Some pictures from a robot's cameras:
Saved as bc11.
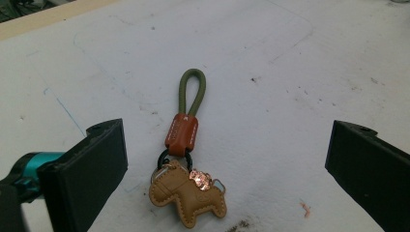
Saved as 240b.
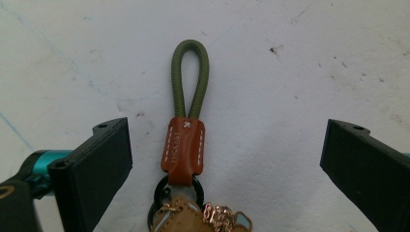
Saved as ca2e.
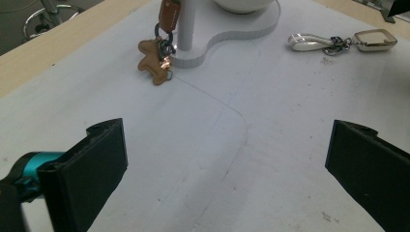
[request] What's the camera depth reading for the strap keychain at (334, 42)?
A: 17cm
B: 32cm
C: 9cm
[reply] B
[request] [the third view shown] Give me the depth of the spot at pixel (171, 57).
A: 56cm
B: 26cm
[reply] B
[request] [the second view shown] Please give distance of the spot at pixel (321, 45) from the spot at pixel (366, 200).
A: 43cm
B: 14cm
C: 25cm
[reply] B
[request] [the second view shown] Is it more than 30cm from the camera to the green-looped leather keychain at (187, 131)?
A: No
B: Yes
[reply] A
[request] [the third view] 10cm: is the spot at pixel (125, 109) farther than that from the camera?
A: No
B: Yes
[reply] B
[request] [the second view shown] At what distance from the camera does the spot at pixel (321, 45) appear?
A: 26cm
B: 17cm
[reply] B
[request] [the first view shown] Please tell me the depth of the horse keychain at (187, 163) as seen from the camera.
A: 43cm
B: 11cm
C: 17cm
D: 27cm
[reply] C
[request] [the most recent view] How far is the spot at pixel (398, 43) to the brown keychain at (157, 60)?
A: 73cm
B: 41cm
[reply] B
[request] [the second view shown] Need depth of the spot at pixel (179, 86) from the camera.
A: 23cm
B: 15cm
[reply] B
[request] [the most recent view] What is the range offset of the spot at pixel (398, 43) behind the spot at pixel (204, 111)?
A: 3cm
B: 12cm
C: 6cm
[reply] B
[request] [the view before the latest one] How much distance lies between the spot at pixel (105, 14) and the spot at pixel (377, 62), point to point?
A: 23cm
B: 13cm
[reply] A
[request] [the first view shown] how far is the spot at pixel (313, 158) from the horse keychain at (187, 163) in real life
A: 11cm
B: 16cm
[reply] A
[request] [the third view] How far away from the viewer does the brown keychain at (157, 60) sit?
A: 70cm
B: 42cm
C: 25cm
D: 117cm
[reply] C
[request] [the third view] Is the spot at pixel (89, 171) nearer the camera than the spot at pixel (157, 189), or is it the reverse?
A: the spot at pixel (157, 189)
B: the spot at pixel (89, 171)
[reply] B
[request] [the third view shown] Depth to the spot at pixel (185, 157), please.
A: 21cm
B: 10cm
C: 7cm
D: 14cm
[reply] A
